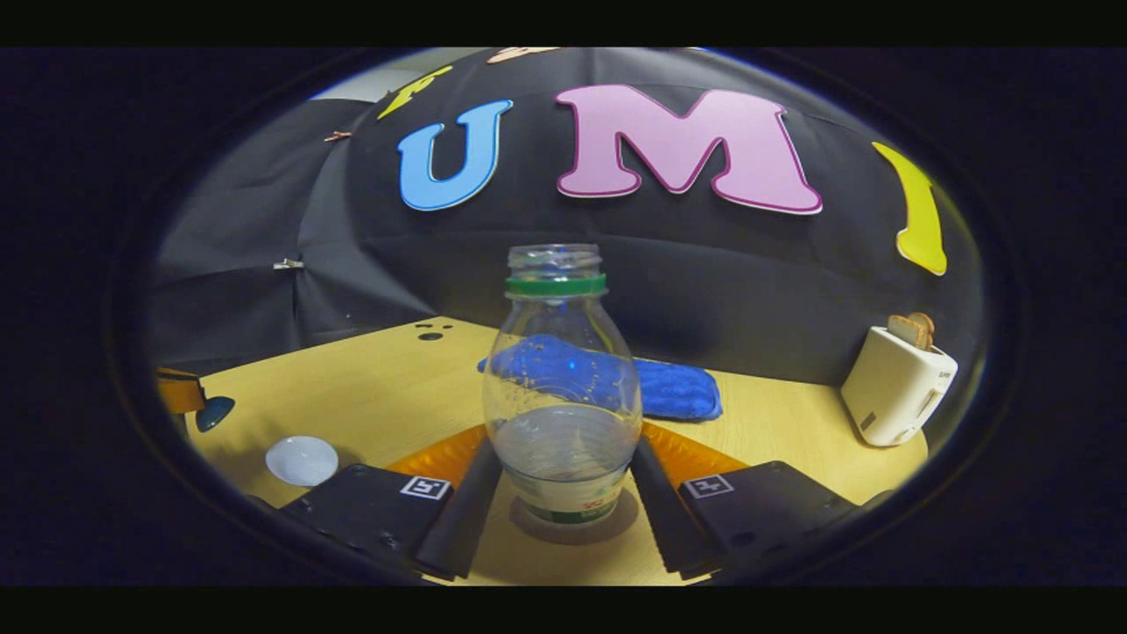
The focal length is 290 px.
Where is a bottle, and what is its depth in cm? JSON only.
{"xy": [561, 394], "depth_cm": 9.3}
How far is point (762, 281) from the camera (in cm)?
34.0
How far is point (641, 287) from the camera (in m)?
0.434
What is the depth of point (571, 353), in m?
0.092
